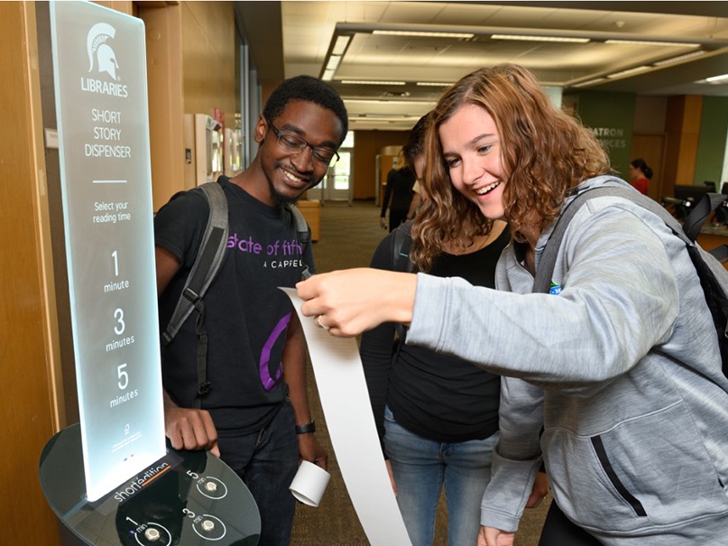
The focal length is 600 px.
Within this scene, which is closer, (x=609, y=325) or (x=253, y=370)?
(x=609, y=325)

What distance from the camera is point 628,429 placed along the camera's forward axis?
0.92 meters

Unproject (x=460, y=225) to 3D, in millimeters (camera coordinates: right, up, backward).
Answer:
(217, 108, -1368)

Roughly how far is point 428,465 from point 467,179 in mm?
905

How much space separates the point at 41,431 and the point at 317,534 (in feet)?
5.00

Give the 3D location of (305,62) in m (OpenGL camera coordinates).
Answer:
(-1.27, 4.55, -12.92)

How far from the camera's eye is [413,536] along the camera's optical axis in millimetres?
1673

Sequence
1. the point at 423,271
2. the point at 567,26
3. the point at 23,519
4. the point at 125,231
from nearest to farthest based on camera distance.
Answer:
the point at 125,231
the point at 23,519
the point at 423,271
the point at 567,26

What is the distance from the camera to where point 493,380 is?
1.58m

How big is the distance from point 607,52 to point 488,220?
11.4 meters

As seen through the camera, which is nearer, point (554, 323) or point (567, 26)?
point (554, 323)

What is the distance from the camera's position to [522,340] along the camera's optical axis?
24.2 inches

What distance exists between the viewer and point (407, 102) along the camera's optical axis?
1721 cm

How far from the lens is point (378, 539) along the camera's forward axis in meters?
0.95

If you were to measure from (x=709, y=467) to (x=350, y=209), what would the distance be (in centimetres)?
2098

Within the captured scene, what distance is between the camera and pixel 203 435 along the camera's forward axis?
973 millimetres

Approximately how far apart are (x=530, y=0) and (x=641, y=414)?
706cm

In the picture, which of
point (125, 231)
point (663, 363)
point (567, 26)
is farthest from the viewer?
point (567, 26)

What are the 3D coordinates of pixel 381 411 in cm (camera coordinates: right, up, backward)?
(5, -39, -169)

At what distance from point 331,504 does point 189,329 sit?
5.82ft

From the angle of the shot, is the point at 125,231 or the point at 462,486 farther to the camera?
the point at 462,486

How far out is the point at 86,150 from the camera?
673mm

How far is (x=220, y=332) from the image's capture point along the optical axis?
51.7 inches
